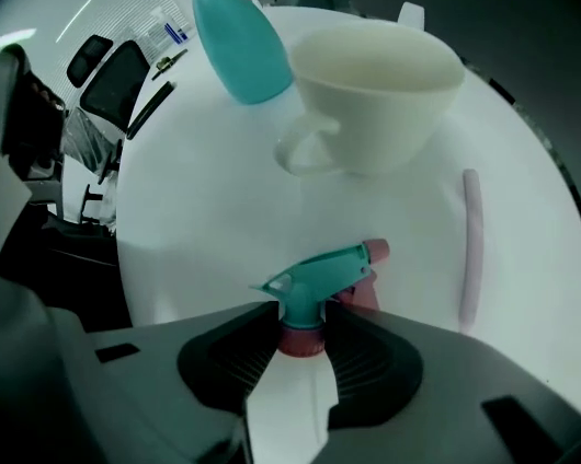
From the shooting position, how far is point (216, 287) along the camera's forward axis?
13.7cm

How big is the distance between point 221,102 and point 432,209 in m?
0.27

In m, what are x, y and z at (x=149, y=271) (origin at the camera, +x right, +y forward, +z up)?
(-0.172, 0.169, -0.050)

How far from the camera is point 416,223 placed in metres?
0.10

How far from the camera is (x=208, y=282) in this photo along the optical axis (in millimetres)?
140

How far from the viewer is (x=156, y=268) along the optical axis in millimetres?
165

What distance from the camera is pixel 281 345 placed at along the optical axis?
9.3 cm

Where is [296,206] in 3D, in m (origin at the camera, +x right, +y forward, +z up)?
(0.005, 0.128, 0.020)

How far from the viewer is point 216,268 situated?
140 mm

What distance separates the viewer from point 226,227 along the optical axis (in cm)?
14.4

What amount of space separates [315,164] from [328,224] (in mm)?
50

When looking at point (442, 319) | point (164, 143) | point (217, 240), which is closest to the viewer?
point (442, 319)

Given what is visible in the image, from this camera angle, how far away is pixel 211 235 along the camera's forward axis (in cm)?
14.8

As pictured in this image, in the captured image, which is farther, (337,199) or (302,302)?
(337,199)

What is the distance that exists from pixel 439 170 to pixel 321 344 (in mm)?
155

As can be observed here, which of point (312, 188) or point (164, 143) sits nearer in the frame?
point (312, 188)

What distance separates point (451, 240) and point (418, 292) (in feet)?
0.15
